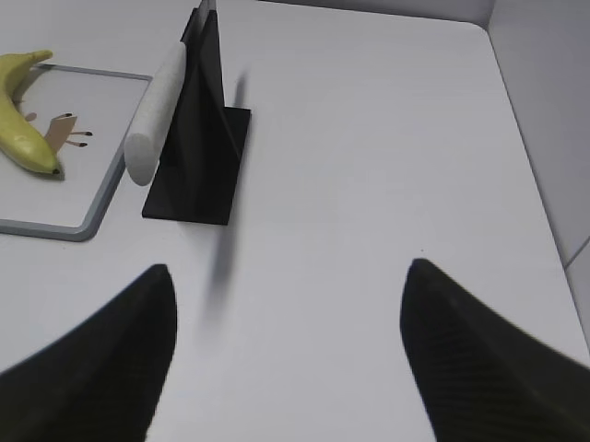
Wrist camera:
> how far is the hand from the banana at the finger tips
15.1 inches
